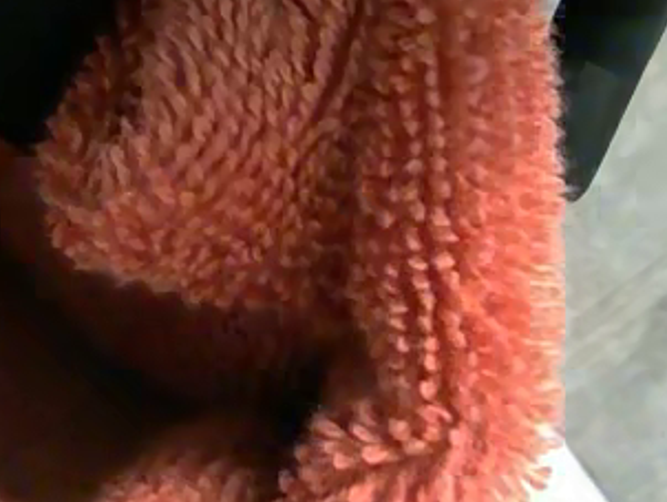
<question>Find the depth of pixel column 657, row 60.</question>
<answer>65.4cm.</answer>
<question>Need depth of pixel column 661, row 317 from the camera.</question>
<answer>62.9cm.</answer>
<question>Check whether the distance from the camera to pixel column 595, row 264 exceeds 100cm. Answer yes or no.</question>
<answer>No.</answer>
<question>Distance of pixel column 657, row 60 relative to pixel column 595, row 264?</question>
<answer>15.9cm.</answer>
